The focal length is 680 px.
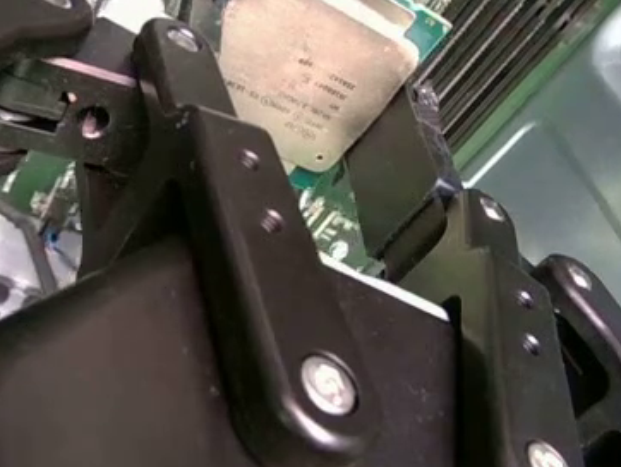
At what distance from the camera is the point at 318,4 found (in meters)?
0.136

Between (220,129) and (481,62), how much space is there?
0.502ft

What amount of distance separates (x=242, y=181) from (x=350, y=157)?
81 mm

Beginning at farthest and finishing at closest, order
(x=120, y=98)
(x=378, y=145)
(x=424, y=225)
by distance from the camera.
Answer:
(x=378, y=145), (x=424, y=225), (x=120, y=98)

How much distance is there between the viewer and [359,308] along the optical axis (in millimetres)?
92

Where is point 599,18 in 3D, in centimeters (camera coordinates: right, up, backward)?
(9.1, 6.8, -21.8)

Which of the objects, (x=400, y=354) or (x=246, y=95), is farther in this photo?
(x=246, y=95)

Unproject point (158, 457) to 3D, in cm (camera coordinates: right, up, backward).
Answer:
(-1.4, -2.0, -6.1)

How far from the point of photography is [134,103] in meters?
0.109

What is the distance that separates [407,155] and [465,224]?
27 mm

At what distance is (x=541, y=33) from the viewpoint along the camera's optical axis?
0.218m

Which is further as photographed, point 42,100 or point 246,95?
point 246,95

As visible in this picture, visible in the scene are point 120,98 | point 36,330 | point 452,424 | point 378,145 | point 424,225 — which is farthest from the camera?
point 378,145

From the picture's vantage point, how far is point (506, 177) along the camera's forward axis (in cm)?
23.6

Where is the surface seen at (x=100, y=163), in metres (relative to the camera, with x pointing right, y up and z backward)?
(-0.035, 0.012, -0.110)

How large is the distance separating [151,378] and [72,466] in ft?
0.041

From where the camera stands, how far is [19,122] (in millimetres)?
100

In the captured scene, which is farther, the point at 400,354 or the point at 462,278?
the point at 462,278

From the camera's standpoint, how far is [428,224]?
0.440ft

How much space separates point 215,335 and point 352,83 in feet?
0.296

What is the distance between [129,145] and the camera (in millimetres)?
112

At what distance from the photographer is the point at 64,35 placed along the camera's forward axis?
0.099 meters
